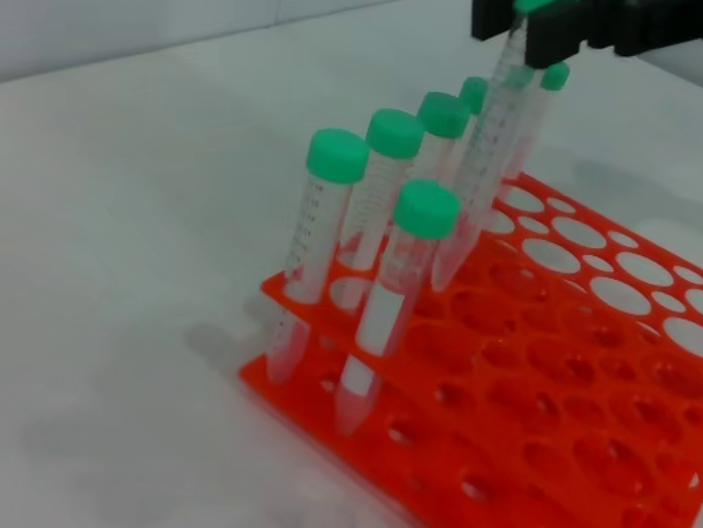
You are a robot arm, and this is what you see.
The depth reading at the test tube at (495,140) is thirty-three centimetres.
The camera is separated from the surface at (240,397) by thirty-four centimetres.
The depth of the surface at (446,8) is eighty-seven centimetres.
